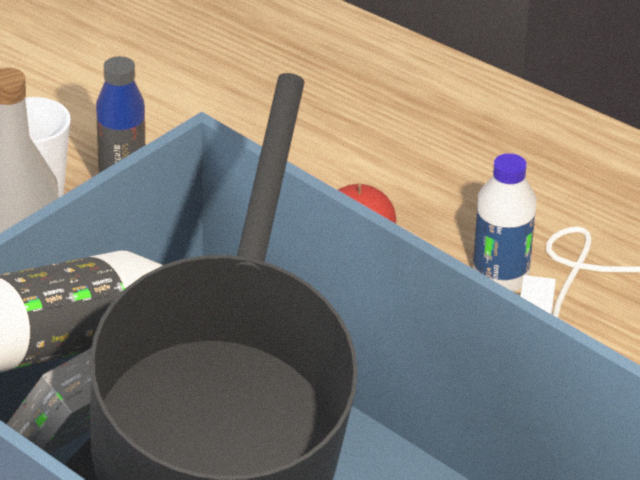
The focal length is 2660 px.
Estimate the distance that separates the pot at (225, 357) and the bottle at (505, 223). Report lengths in meters. Round it. Answer in JSON.
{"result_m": 0.4}

Estimate the distance that separates the spot at (214, 217) and the spot at (136, 201). Report lengths in meters. Round it. Answer in JSON.
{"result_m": 0.1}

Estimate the distance that separates the spot at (206, 1) and the spot at (522, 472). Report lengths in meters. Round it. Answer in JSON.
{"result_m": 0.8}

Estimate the distance that separates the spot at (19, 365) and the spot at (489, 342). Report lengths in meters. Round it. Answer in JSON.
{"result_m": 0.4}

Need depth of the bottle at (505, 223) from the camera. Report lengths in meters. Round it. Answer in JSON.
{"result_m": 2.4}

What distance separates the pot at (225, 357) from the camera, in meters? Round it. Answer in JSON.
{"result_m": 2.1}

